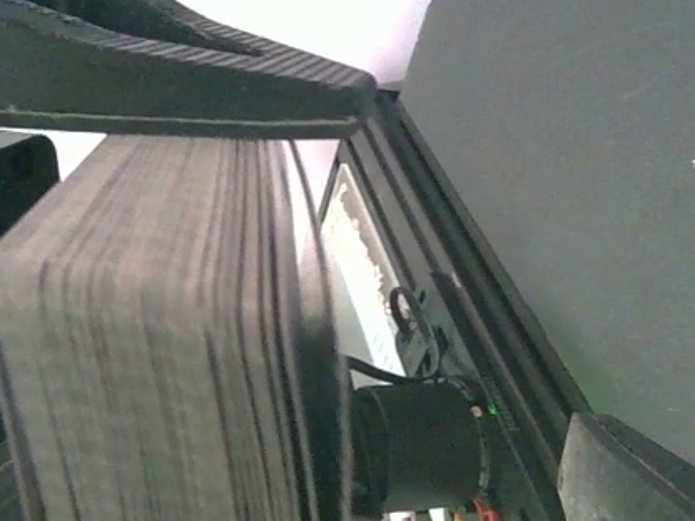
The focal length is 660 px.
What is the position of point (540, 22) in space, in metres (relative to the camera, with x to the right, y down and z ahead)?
(0.095, -0.118, 0.322)

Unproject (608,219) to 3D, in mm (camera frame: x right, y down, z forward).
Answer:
(108, -17, 276)

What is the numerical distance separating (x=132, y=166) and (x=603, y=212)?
25.0 cm

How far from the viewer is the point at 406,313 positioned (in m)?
0.435

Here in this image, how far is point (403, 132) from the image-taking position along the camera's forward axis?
0.470m

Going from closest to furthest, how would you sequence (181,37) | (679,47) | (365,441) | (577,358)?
(181,37), (679,47), (577,358), (365,441)

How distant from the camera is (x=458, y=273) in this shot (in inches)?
14.83

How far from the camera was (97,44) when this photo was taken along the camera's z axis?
0.234 ft

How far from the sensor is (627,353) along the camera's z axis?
26.7 cm

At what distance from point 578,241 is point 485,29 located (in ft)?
0.477

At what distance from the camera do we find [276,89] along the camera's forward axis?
0.250ft

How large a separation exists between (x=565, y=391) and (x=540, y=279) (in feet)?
0.173

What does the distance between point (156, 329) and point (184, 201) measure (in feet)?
0.061

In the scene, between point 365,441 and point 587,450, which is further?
point 365,441

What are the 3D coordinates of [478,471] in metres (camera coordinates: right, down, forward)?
(0.065, 0.105, 0.336)

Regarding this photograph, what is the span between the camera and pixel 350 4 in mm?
496

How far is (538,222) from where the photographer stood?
12.65 inches

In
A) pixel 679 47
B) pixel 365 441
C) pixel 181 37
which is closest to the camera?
pixel 181 37

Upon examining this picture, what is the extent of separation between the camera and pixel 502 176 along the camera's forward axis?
0.352 metres

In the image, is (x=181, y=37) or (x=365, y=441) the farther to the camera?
(x=365, y=441)

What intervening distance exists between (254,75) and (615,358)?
0.238 metres

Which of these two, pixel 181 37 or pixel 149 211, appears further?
pixel 181 37
